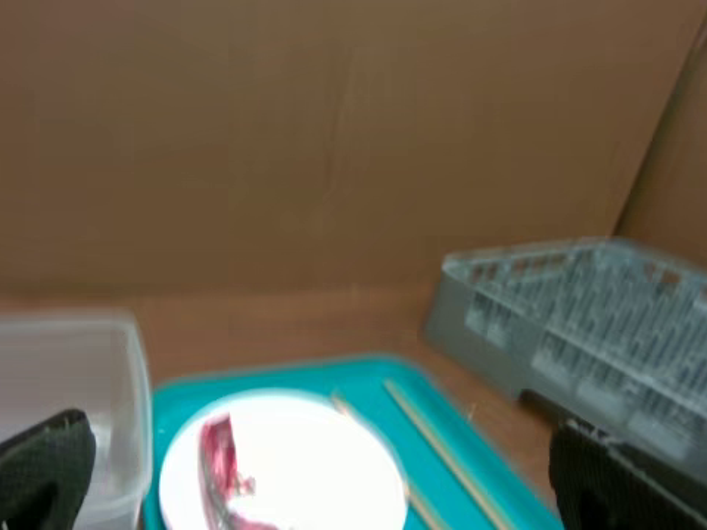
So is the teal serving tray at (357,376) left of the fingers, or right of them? right
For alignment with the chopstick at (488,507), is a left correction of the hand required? no
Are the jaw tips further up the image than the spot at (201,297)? no
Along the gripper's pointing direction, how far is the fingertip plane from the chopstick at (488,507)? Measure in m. 0.195 metres
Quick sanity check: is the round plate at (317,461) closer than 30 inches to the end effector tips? yes
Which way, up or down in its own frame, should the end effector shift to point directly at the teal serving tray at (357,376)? down
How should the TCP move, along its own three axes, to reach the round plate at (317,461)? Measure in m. left: 0.004 metres, down: 0.253 metres, forward: 0.219 metres
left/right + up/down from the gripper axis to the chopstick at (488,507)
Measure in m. right: 0.137 metres, down: 0.278 metres
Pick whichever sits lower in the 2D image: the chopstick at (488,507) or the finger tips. the chopstick at (488,507)
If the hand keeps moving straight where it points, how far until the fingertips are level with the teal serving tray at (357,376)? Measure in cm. 35.2 centimetres
